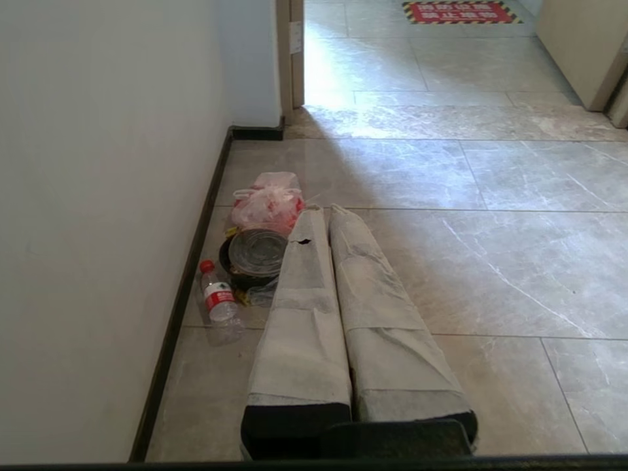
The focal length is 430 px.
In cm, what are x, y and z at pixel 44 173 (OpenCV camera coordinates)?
(-28.9, -6.6, 44.4)

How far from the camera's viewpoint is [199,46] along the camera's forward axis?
1.03 meters

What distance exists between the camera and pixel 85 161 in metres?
0.53

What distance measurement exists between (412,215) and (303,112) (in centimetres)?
65.8

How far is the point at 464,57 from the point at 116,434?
2.00 m

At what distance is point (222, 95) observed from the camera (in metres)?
1.28

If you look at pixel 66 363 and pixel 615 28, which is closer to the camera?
pixel 66 363

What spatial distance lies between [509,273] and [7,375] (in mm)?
979

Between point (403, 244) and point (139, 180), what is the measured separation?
652 mm

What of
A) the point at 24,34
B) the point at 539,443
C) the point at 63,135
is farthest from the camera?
the point at 539,443

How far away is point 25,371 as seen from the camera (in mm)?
418

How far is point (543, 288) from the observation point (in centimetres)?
99.0

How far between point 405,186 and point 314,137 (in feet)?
1.26

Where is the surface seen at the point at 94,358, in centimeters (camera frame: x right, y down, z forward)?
(-29.5, 16.5, 55.8)

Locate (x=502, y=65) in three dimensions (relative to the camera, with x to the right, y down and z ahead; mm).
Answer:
(814, -737, 1911)

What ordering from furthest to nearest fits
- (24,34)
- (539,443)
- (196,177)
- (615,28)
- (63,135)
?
(615,28)
(196,177)
(539,443)
(63,135)
(24,34)

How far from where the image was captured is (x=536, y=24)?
83.43 inches

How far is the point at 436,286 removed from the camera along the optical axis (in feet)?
3.25

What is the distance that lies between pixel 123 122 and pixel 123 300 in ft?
0.89

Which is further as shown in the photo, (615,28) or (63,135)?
(615,28)

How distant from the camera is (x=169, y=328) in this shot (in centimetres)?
84.8

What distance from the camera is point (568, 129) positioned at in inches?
58.88
